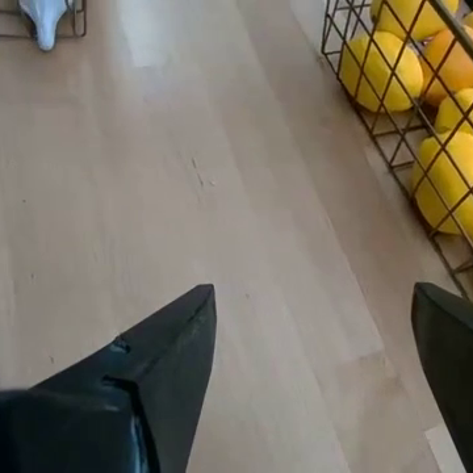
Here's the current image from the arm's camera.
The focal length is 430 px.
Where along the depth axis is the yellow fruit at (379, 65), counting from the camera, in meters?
0.300 meters
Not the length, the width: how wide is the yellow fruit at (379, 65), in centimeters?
6.1 centimeters
